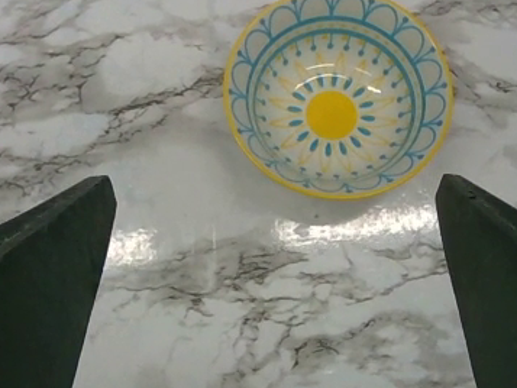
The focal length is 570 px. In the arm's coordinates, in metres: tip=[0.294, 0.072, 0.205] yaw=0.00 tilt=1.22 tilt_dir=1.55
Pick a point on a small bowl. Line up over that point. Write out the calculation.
Small bowl: pixel (339, 86)
Where the gripper would land: (273, 266)
Gap right in the picture ≈ 0.041 m
Gap up in the picture ≈ 0.107 m
Picture right, in the arm's axes = (cos(yaw), sin(yaw)) = (cos(0.00), sin(0.00)) = (1.000, 0.000)
Picture up, in the arm's axes = (-sin(yaw), cos(yaw)) = (0.000, 1.000)
Move = gap right × picture right + gap up × picture up = 0.041 × (1.000, 0.000) + 0.107 × (0.000, 1.000) = (0.041, 0.107) m
Goal = tip + move = (0.294, 0.072) + (0.041, 0.107) = (0.335, 0.179) m
Distance to move = √(0.041² + 0.107²) = 0.115 m
Lined up before moving (within 0.02 m)? 0.115 ≥ 0.02, so no
